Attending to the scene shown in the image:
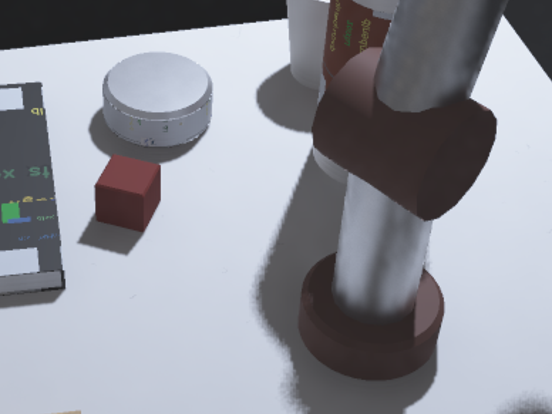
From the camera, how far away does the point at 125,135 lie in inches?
35.36

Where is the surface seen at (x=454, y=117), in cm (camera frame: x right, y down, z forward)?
(9.4, -4.7, 62.7)

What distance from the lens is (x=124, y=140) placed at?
902 millimetres

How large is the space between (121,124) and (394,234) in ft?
0.95

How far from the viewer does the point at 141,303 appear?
2.578 ft

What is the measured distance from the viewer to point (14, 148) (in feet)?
2.83

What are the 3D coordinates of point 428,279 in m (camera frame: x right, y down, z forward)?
(0.099, 0.047, 0.772)

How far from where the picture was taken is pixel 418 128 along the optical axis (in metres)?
0.63

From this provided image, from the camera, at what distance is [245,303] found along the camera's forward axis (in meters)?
0.79

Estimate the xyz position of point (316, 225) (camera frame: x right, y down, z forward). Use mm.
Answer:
(29, 13, 853)

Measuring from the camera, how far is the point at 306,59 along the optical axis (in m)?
0.95

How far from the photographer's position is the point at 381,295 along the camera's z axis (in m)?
0.72

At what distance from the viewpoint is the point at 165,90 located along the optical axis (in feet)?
2.96
